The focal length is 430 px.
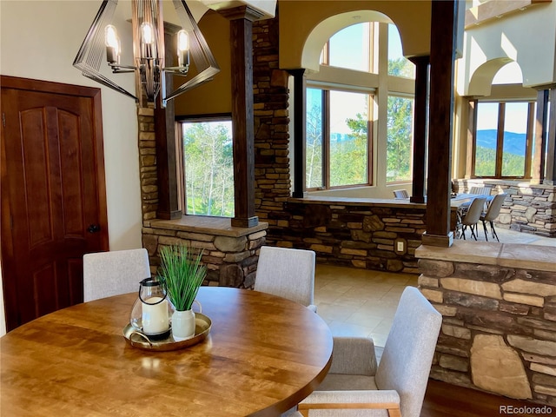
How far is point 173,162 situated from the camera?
4305 mm

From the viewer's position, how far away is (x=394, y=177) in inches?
343

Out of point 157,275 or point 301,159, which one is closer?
point 157,275

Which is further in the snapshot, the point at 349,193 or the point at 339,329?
the point at 349,193

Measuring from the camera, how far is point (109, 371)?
158 cm

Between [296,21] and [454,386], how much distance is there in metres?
4.70

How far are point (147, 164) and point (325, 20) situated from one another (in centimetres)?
299

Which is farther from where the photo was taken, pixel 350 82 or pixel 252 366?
pixel 350 82

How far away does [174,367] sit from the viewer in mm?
1606

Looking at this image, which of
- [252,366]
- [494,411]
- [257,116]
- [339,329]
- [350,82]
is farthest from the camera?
[350,82]

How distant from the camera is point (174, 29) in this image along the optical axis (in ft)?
13.6

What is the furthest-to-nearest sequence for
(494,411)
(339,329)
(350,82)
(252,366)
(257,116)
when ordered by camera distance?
(350,82)
(257,116)
(339,329)
(494,411)
(252,366)

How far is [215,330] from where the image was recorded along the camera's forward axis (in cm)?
193

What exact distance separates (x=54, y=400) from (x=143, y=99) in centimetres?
133

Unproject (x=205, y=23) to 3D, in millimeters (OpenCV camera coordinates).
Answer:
(-990, -2533, 5895)

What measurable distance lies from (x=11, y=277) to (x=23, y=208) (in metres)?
0.50

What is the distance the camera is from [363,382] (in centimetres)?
204

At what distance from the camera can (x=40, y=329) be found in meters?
1.95

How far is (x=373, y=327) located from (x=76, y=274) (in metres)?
2.53

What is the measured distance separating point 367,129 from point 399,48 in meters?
1.69

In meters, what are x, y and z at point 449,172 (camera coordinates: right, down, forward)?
(1.11, -0.23, 2.79)

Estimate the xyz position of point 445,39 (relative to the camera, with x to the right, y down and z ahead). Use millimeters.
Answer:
(1039, -1050, 2682)

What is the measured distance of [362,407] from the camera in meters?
1.58
